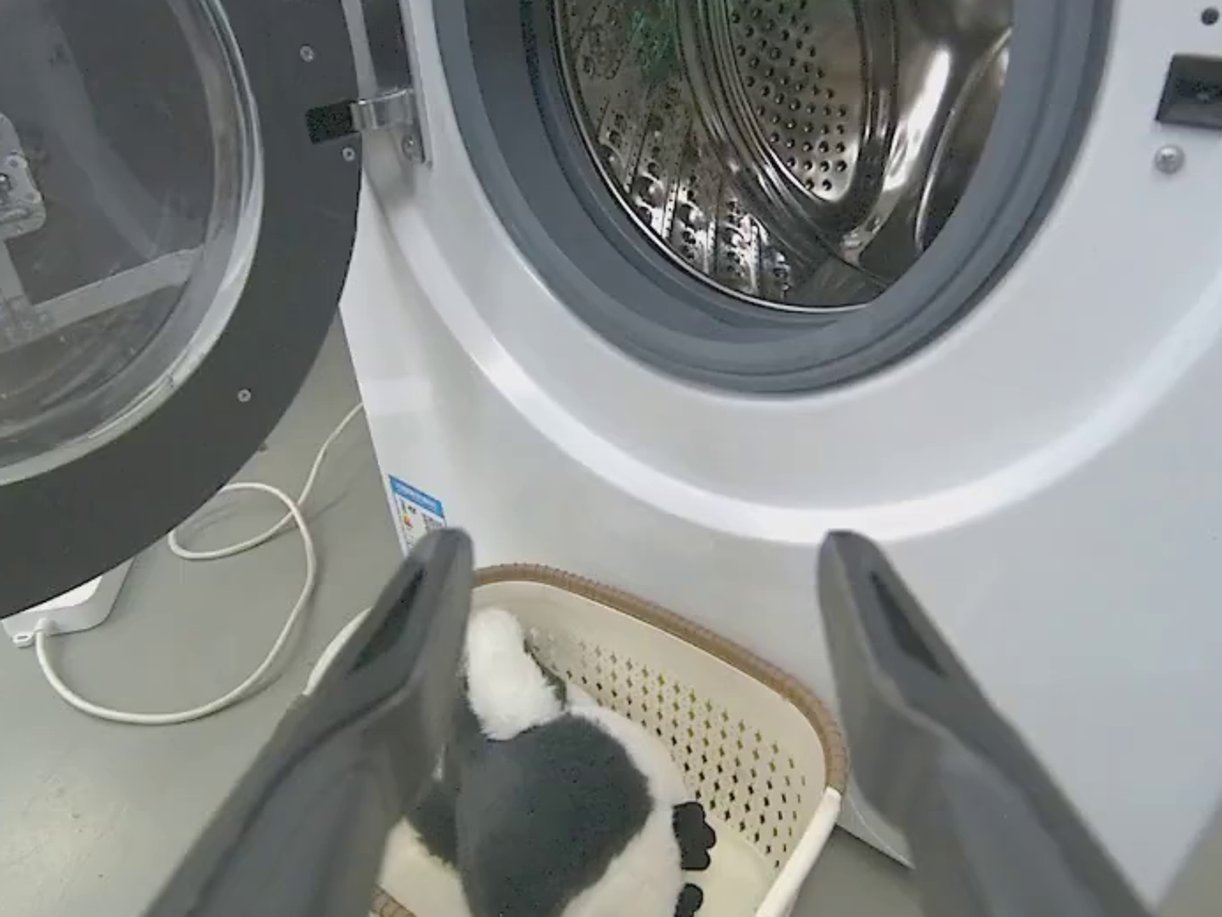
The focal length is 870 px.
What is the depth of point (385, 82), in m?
0.503
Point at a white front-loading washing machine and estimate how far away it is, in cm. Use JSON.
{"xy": [982, 295], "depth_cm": 35.5}
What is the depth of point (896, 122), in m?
0.676
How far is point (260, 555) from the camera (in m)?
0.881
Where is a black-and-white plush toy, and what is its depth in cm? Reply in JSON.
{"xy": [565, 826], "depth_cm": 47.4}
